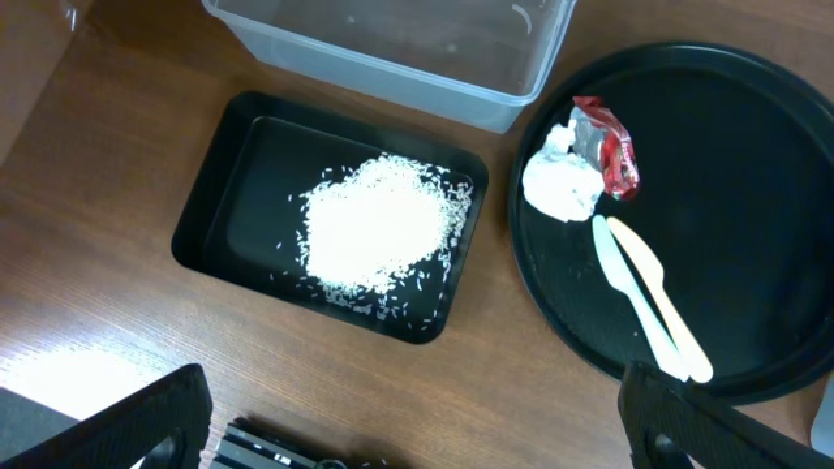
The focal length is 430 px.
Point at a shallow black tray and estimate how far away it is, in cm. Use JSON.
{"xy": [282, 141], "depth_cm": 45.0}
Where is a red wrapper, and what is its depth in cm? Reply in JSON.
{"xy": [615, 160], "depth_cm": 39.7}
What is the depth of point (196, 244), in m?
0.424
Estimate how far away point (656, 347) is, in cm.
40.2
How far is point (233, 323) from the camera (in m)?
0.418
